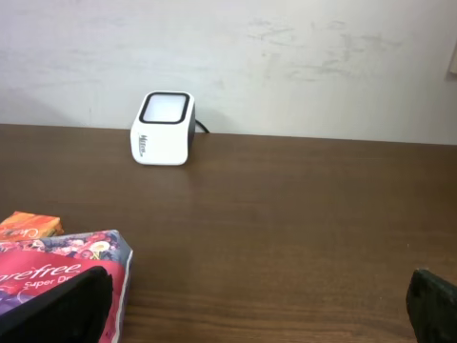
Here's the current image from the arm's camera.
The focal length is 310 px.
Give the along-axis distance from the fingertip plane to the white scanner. 389 mm.
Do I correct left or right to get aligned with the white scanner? Left.
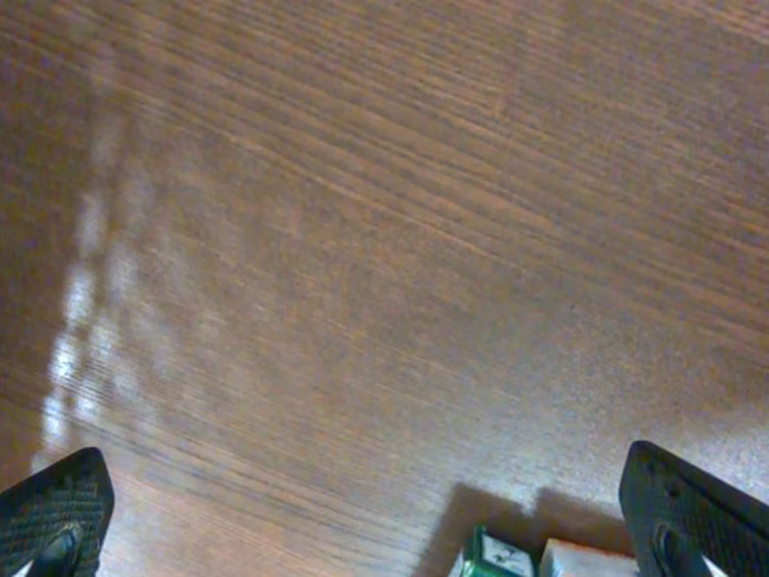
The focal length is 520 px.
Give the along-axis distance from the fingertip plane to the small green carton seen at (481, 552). 82 mm.
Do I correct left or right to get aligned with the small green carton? Right.
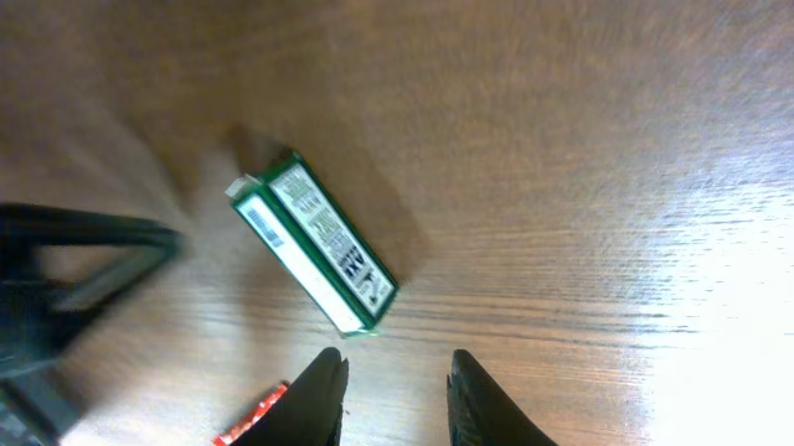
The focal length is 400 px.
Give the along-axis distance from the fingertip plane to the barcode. 102 mm.
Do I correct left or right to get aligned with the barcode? Left.
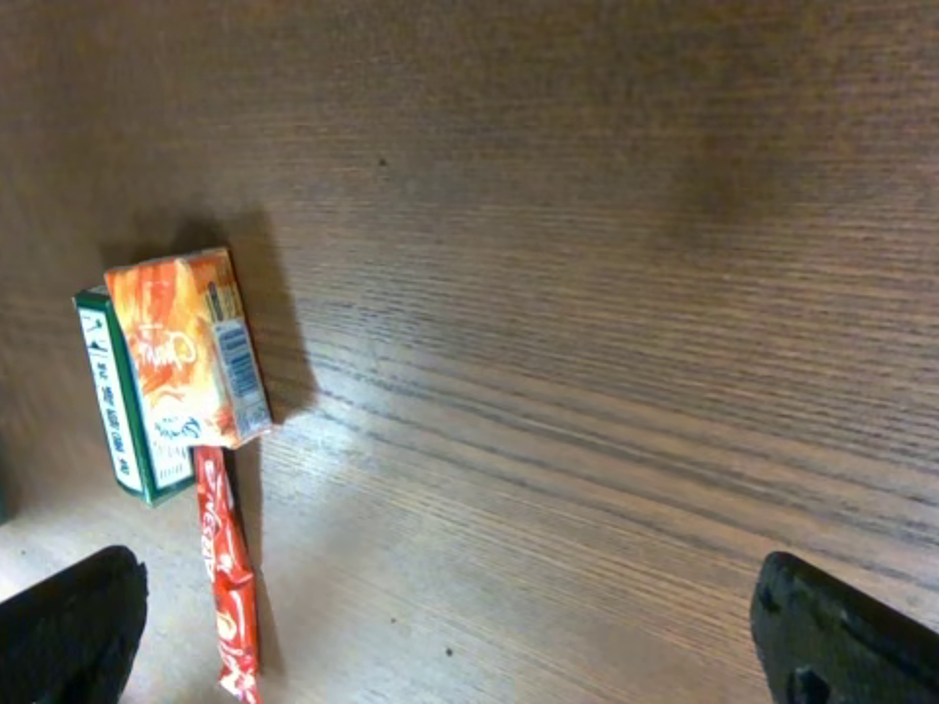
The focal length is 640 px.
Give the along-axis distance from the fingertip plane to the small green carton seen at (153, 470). 162 mm.
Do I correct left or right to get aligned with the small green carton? Left.
